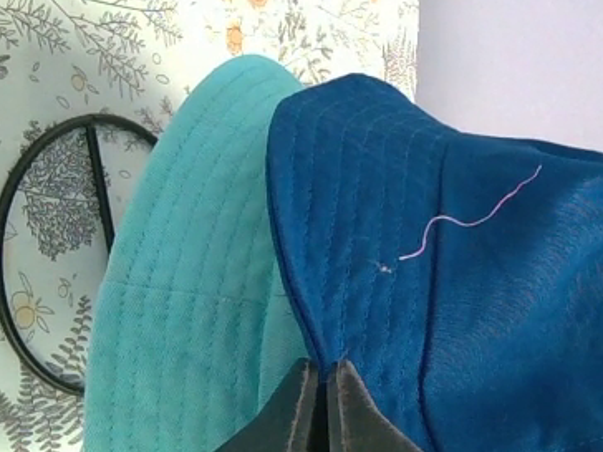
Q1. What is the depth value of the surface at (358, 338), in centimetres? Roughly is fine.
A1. 17

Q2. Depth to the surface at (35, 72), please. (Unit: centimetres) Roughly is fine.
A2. 30

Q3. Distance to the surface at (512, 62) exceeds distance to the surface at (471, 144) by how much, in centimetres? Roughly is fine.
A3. 58

